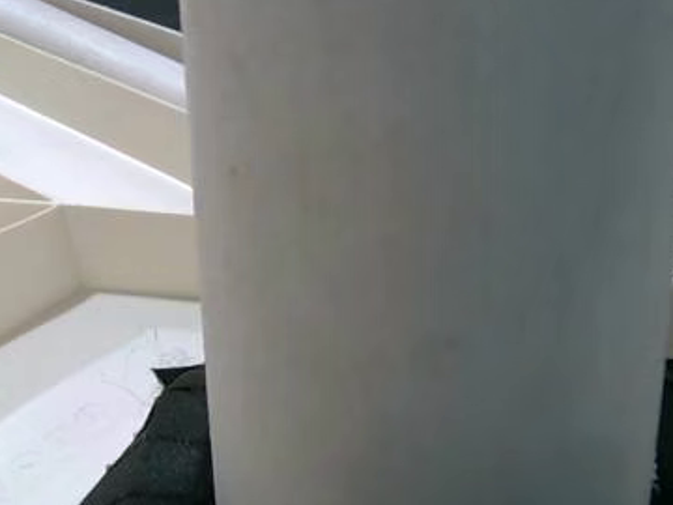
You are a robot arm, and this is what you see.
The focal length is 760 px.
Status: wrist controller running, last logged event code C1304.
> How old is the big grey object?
Can't tell from the photo
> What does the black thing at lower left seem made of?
Dark fabric, it seems
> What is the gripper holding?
I can't tell, as a broad, pale grey surface blocks most of the view and no clear grip is visible.
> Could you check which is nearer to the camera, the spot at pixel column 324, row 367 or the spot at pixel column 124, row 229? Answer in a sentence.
Looking at the spot at pixel column 324, row 367 and the spot at pixel column 124, row 229, the camera sits closer to the spot at pixel column 324, row 367.
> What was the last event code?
The last logged event code was C1304.
